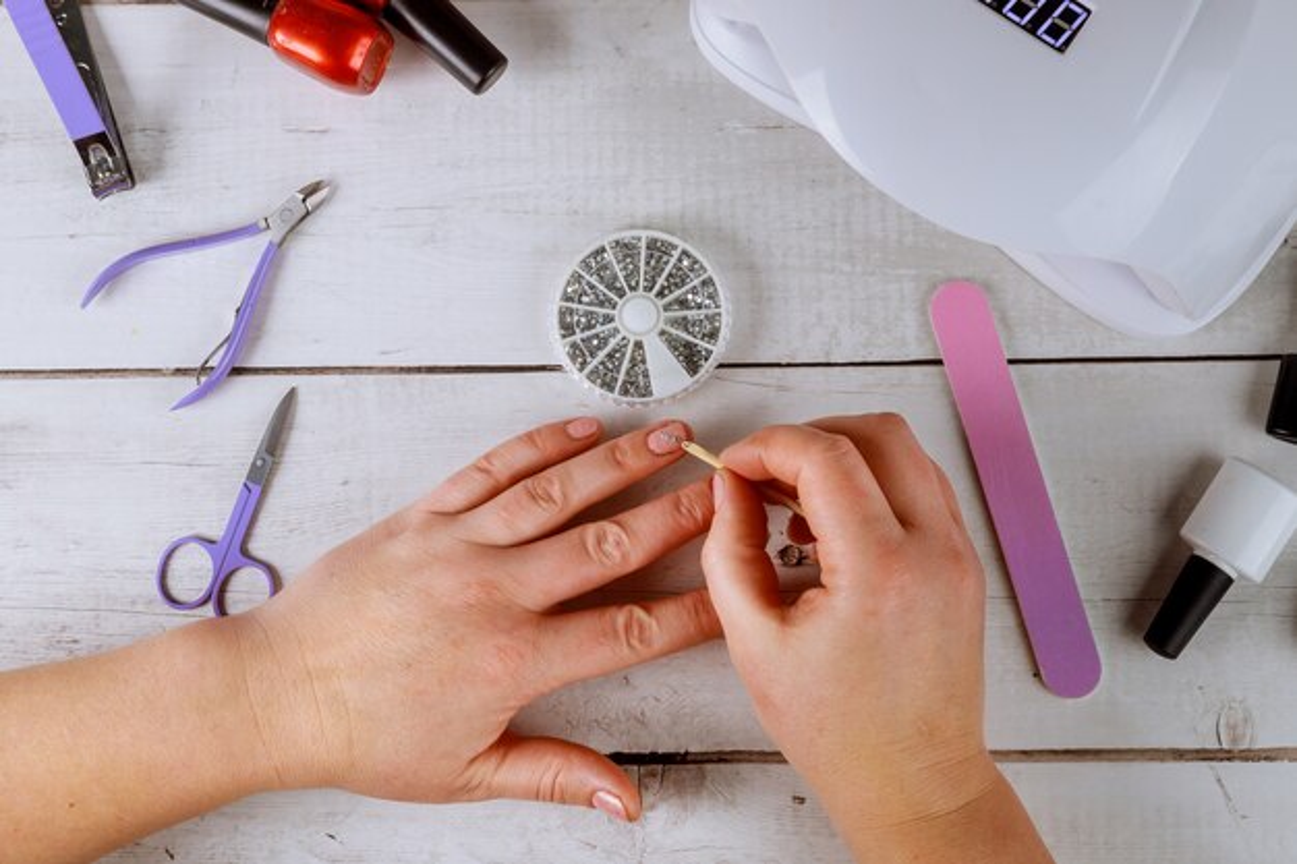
Does the pink nail file surpass 0.99 centimetres in width? (Y/N)
Y
Need the black bottle cap near x=1188, y=606's length. (Unit: centimetres) Roughly is fine. Leave out the unit.
4
width of the round rhinestone container, in centimetres? Roughly is fine. Leave out the unit.
6
How far off is the pink nail file from whoever took this picture, in centimetres? Roughly is fine. Leave out the unit.
59
Check the length of the pink nail file. (Unit: centimetres) Roughly is fine. Leave out the unit.
16
If I'm looking through this camera, how far away is the black bottle cap near x=1188, y=606, in centimetres? Roughly is fine. Leave out the unit.
57
